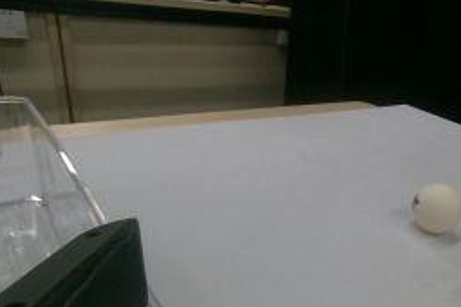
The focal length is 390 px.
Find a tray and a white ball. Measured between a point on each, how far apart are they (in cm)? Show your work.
Tray: pixel (2, 203), depth ≈ 27.2 cm
White ball: pixel (438, 201), depth ≈ 29.8 cm
Gap in the image plane ≈ 31.3 cm
Depth gap = 29.8 - 27.2 = 2.6 cm
Straight-line distance = sqrt(gap in the image plane^2 + depth gap^2) = sqrt(31.3^2 + 2.6^2) = 31.4 cm
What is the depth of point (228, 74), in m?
1.68
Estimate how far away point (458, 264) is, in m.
0.28
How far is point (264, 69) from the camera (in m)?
1.77
